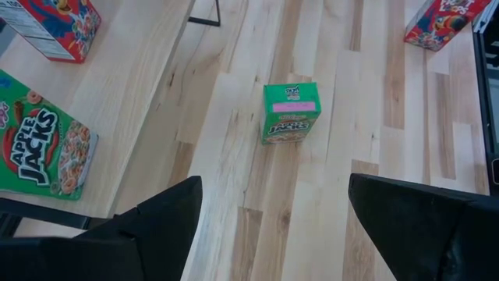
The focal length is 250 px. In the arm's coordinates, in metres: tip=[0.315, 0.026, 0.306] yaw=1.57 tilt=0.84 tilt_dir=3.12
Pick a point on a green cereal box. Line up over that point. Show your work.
Green cereal box: pixel (291, 101)
Where the gripper would land: (255, 250)
Gap right in the image ≈ 0.044 m
Gap up in the image ≈ 0.164 m
Image right, in the arm's axes = (cos(yaw), sin(yaw)) = (cos(1.57), sin(1.57)) = (0.001, 1.000)
Image up, in the arm's axes = (-sin(yaw), cos(yaw)) = (-1.000, 0.001)
Move = gap right × image right + gap up × image up = 0.044 × (0.001, 1.000) + 0.164 × (-1.000, 0.001) = (-0.164, 0.044) m
New position = tip + move = (0.315, 0.026) + (-0.164, 0.044) = (0.151, 0.070) m
Distance to move = √((-0.164)² + 0.044²) = 0.170 m
Already lined up (within 0.02 m)? 0.170 ≥ 0.02, so no
